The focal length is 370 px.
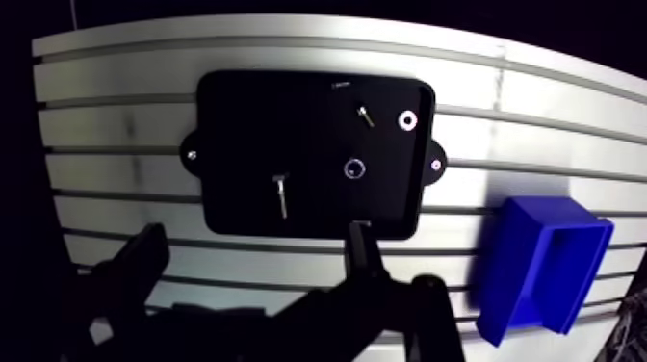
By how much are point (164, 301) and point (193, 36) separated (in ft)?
0.978

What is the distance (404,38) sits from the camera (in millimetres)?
288

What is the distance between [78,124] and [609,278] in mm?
699

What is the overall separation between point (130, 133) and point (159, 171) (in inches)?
1.89

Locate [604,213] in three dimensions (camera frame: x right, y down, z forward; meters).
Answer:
(0.355, 0.028, 0.359)

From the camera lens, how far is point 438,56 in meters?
0.299

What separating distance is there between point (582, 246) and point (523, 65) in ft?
0.666

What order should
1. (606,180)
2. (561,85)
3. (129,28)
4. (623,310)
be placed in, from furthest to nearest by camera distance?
(623,310)
(606,180)
(561,85)
(129,28)

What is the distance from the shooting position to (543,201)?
1.095 feet

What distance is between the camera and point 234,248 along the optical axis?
368 millimetres

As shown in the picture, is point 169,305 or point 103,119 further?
point 169,305

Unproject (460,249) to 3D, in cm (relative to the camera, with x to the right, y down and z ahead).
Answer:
(15.2, 6.3, 37.6)

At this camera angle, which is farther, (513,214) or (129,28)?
(513,214)

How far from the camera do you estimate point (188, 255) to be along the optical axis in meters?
0.371

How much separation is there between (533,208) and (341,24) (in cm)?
24.8

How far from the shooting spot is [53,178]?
0.334 m

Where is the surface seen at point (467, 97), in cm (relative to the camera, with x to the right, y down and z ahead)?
(13.3, -8.4, 30.7)

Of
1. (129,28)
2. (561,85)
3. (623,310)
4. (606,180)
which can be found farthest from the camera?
(623,310)

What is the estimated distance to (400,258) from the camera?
0.375 metres

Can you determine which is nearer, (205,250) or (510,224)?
(510,224)

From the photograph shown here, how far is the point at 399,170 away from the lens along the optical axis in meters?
0.331

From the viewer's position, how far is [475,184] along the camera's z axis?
34.2 centimetres

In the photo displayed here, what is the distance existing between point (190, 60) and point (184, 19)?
0.122 ft
